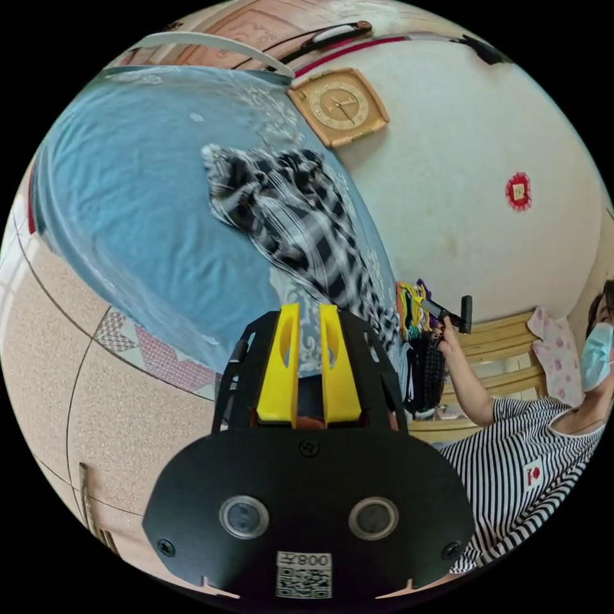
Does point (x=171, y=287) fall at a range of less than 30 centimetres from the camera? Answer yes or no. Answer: yes
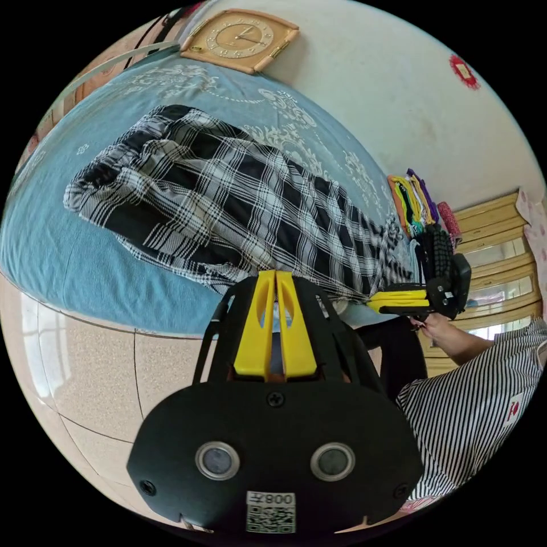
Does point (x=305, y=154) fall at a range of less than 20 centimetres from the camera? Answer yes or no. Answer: no
